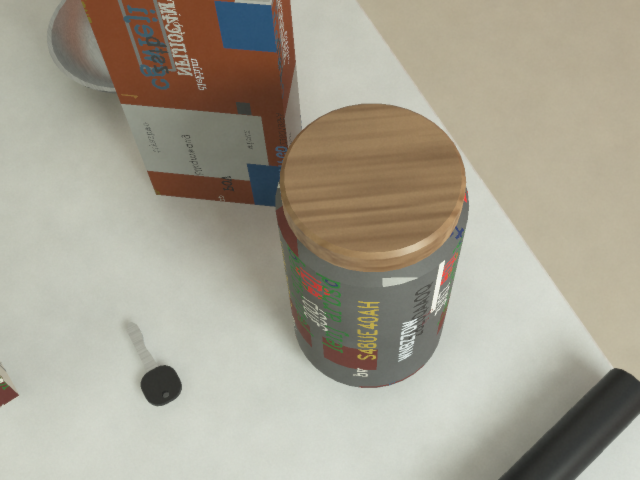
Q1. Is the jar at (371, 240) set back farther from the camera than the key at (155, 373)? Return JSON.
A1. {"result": false}

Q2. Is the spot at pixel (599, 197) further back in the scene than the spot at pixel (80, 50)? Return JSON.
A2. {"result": true}

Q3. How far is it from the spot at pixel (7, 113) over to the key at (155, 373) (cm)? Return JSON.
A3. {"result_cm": 21.6}

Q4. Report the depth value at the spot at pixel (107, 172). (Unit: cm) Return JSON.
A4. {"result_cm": 52.8}

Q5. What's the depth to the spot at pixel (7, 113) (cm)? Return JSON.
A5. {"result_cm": 55.3}

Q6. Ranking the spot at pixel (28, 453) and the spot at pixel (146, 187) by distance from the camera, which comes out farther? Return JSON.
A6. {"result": "spot at pixel (146, 187)"}

